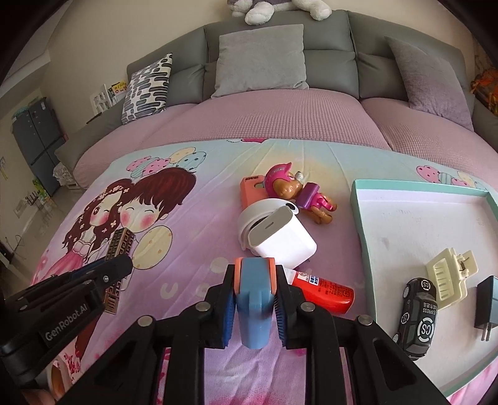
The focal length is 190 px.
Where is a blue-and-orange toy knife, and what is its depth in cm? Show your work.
Position in the image: (254, 299)
Endpoints: (236, 303), (274, 303)
Apparent span = 274 - 236 = 38 px
Real span ≈ 1.9 cm
Depth = focal length × real span / apparent span = 190 × 1.9 / 38 = 9.5 cm
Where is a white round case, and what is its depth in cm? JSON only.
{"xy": [252, 218], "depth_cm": 16.4}
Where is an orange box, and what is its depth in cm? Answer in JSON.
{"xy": [250, 190], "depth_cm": 22.0}
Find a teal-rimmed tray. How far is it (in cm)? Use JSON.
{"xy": [361, 218], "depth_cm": 15.1}
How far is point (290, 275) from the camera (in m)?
0.138
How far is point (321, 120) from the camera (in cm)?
38.2
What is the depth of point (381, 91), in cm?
54.4
